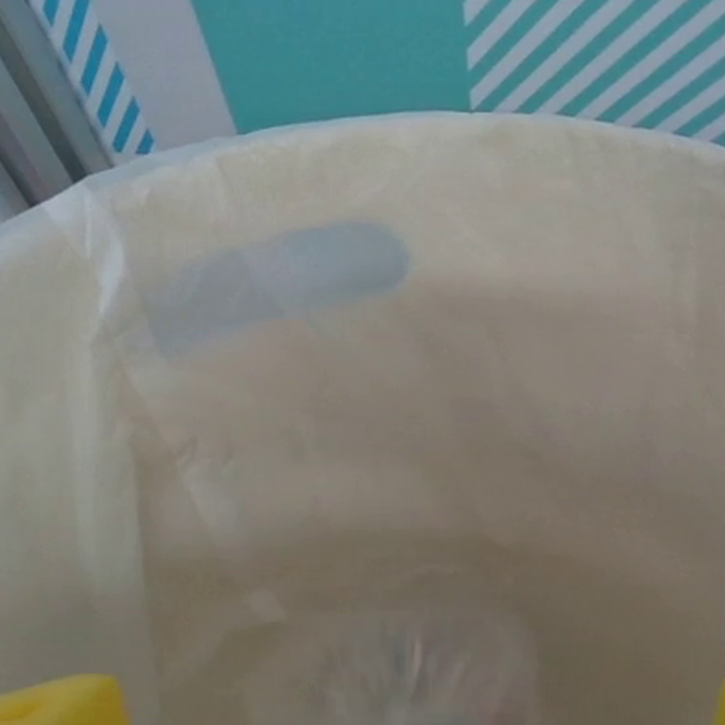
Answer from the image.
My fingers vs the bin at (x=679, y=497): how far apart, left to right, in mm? 91 right
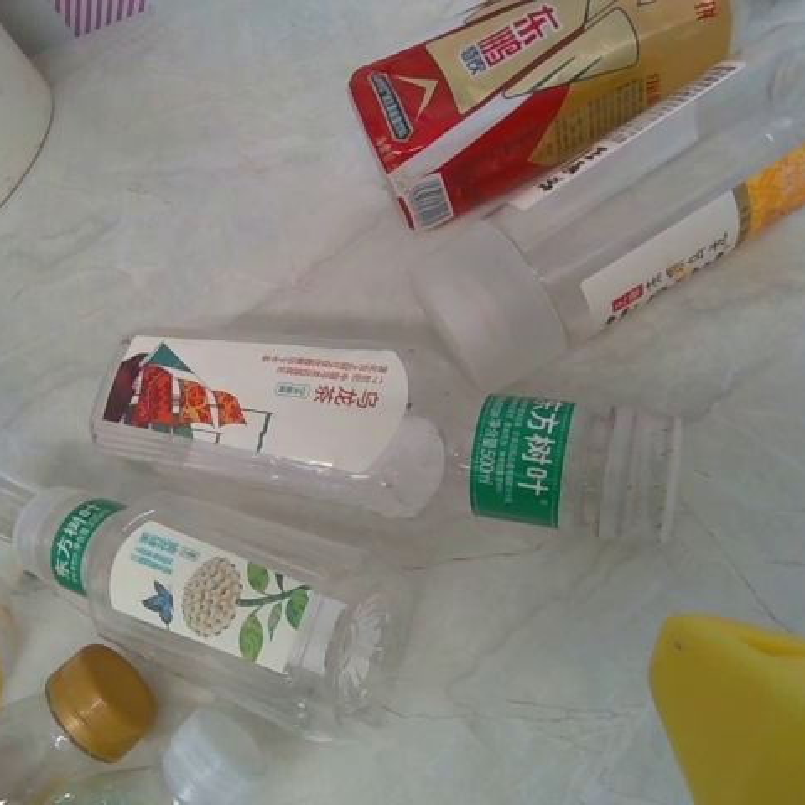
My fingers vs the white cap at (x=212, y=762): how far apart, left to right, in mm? 32 left
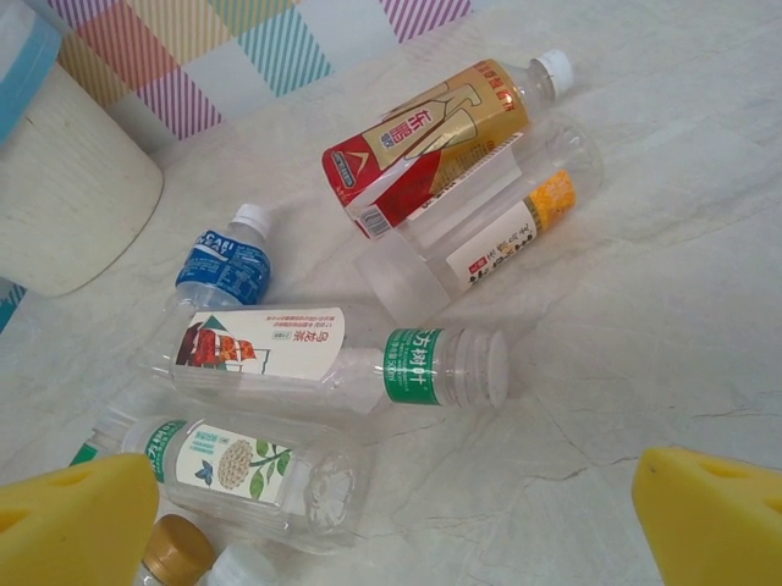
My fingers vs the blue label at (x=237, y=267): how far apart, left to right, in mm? 114 left
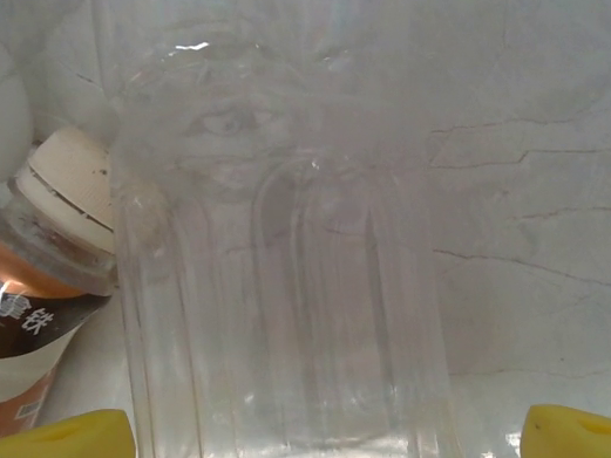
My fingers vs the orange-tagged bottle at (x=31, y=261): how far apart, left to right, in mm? 65 left
